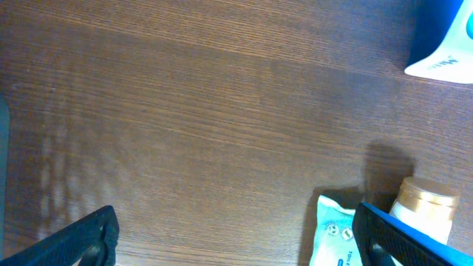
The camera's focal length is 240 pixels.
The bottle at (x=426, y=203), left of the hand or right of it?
Right.
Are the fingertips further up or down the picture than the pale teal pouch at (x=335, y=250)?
Up.
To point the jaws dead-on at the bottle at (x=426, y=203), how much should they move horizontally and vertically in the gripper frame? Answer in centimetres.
Right by 19.3 centimetres, then down by 9.8 centimetres.
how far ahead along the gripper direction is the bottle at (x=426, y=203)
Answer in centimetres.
11.5 centimetres.
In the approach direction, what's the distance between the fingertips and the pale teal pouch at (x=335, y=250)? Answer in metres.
0.114 metres.
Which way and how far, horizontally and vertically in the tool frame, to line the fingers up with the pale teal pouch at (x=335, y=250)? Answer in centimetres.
Right by 11.3 centimetres, then down by 16.6 centimetres.
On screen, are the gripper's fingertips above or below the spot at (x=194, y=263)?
Above.
